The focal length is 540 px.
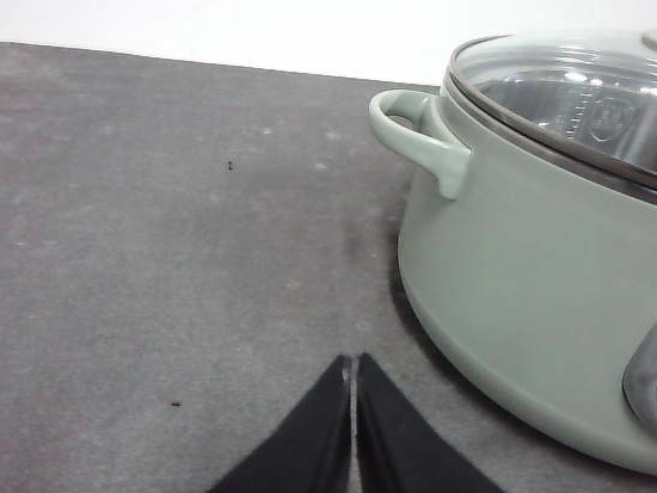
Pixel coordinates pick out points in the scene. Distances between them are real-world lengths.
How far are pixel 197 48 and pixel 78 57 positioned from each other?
137 mm

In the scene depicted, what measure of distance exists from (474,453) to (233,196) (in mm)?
261

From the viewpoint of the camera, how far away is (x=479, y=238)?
0.745 ft

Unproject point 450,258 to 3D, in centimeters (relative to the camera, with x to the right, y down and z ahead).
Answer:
(5.6, 0.6, 24.7)

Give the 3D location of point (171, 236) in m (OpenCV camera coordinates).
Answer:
(-0.104, -0.006, 0.368)

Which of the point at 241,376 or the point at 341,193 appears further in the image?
the point at 341,193

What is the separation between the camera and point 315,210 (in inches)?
16.49

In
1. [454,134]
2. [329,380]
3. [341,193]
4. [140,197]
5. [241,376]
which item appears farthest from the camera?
[341,193]

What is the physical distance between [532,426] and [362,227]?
0.191 metres

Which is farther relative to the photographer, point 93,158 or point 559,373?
point 93,158

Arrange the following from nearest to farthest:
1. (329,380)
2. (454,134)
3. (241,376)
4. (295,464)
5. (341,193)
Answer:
(295,464) < (329,380) < (454,134) < (241,376) < (341,193)

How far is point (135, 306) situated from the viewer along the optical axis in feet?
1.012

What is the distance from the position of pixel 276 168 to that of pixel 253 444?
10.87 inches

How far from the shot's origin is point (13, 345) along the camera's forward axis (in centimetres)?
27.6

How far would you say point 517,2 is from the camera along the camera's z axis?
693 millimetres

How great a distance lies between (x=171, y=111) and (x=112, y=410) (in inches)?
14.52

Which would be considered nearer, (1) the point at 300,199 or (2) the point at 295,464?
(2) the point at 295,464

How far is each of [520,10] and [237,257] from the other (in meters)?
0.561

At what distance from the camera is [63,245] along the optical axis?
1.143 feet

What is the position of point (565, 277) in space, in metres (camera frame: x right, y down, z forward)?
(0.089, 0.012, 0.200)

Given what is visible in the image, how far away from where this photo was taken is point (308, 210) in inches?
16.45

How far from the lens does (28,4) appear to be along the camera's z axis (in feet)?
2.130

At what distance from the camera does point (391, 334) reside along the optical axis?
1.016ft
